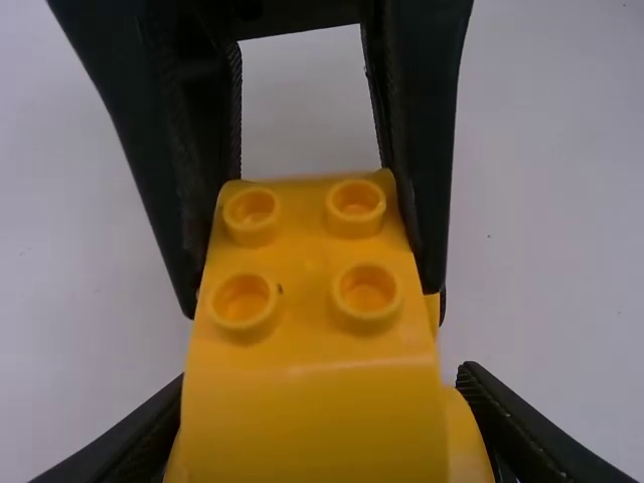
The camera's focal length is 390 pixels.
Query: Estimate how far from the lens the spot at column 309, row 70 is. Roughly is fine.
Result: The camera is 21 cm from the spot at column 309, row 70.
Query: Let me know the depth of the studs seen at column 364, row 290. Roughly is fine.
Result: It's roughly 6 cm from the lens.
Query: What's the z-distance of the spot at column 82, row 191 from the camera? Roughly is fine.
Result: I'd estimate 16 cm.
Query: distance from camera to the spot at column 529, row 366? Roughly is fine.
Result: Close to 11 cm.
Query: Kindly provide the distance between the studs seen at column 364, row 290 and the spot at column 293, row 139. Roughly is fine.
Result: roughly 13 cm
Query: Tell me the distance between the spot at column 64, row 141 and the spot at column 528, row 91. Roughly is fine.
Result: Roughly 22 cm.
